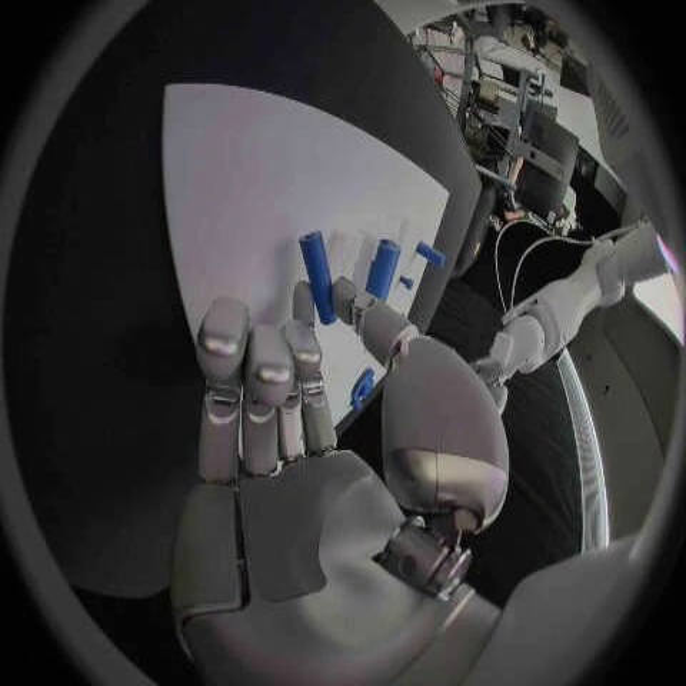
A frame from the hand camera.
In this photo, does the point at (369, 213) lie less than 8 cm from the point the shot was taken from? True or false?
false
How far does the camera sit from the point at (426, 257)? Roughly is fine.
It's roughly 25 cm from the lens.
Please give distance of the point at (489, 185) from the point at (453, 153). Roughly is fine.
Estimated: 124 cm.
